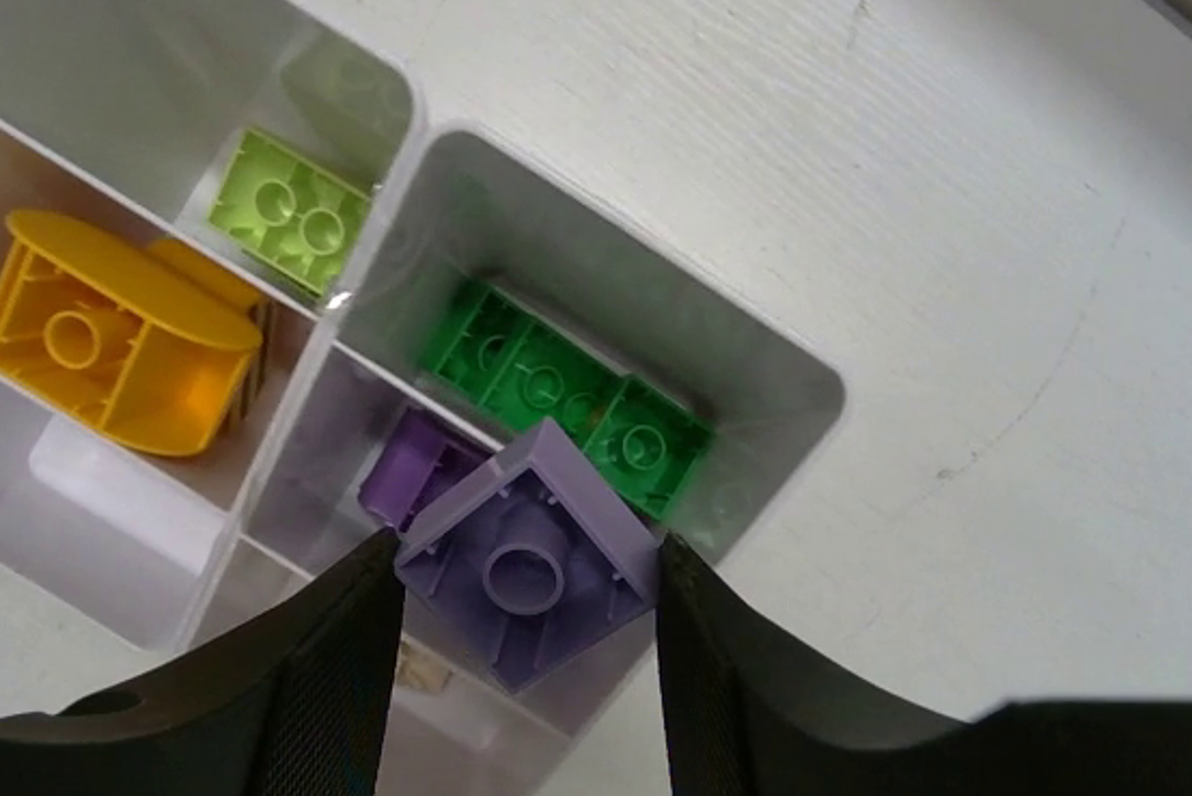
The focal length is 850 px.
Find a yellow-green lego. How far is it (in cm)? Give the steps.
Position in the image: (300, 212)
Edges: (256, 258), (314, 164)
Size in the image = √((314 - 256)² + (258 - 164)²) = 110 px
True size ≈ 3.1 cm
Distance from the camera = focal length · true size / size in the image = 850 · 3.1 / 110 = 24.0 cm
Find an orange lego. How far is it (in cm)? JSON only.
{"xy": [102, 341], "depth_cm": 18.9}
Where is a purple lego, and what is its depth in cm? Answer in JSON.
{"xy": [527, 564], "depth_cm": 14.9}
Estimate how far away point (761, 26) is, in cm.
29.1
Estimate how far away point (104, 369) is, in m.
0.19
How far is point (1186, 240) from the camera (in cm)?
30.0
